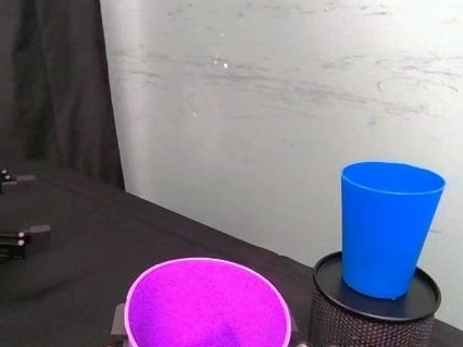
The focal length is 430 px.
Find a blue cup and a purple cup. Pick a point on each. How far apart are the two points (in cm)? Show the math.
Blue cup: at (390, 199), depth ≈ 25.7 cm
Purple cup: at (207, 321), depth ≈ 16.6 cm
Gap across the image ≈ 12.6 cm
Depth gap = 25.7 - 16.6 = 9.1 cm
Straight-line distance = sqrt(gap across the image^2 + depth gap^2) = sqrt(12.6^2 + 9.1^2) = 15.5 cm
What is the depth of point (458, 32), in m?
0.568
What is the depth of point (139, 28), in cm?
99.4
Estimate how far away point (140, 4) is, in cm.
97.0
